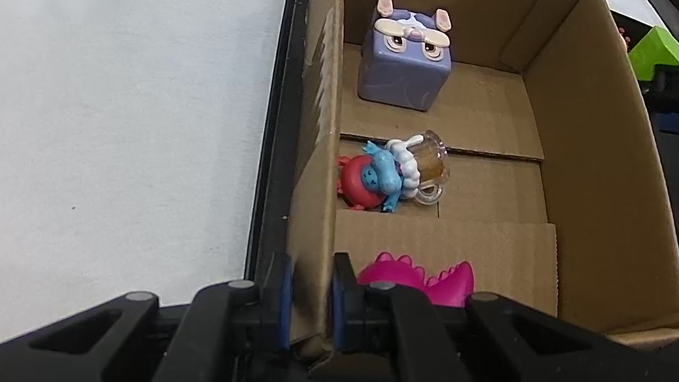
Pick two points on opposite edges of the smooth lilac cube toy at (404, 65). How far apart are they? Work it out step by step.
Physical size ≈ 5.3 cm
Endpoints: (395, 105), (418, 13)
Apparent size = √((418 − 395)² + (105 − 13)²) = 95 px
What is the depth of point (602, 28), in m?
0.206
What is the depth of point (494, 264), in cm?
22.2
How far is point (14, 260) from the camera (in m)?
0.198
